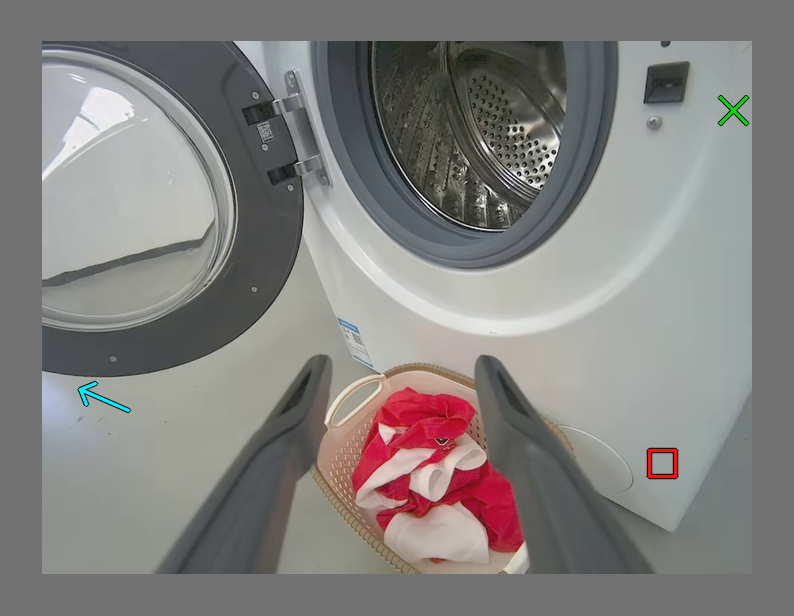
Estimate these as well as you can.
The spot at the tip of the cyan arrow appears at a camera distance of 1023mm.
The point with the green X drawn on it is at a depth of 204mm.
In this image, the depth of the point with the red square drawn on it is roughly 359mm.
